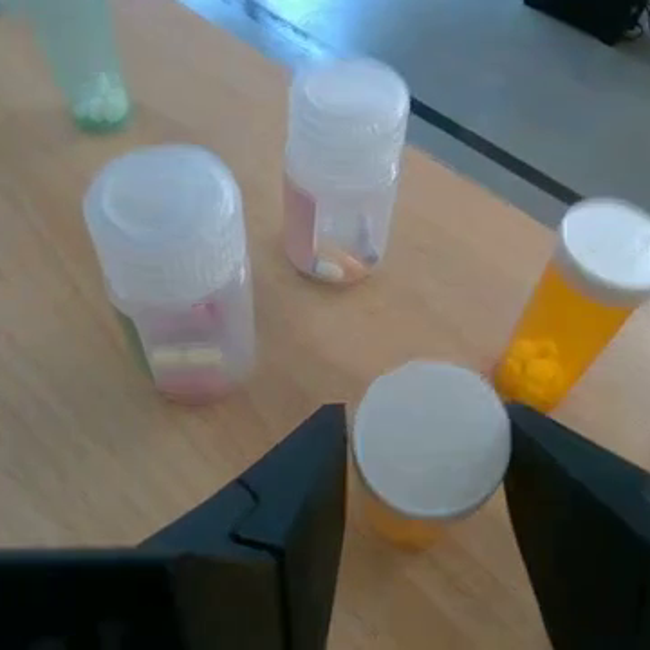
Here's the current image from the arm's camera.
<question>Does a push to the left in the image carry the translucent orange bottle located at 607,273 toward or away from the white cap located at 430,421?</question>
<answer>toward</answer>
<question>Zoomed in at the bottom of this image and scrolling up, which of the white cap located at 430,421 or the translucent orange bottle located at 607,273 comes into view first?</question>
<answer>the white cap</answer>
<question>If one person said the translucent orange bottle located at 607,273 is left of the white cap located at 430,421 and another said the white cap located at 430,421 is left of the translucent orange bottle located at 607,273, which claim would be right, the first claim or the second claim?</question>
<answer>the second claim</answer>
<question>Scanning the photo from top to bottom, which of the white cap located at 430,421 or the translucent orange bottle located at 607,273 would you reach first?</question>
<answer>the translucent orange bottle</answer>
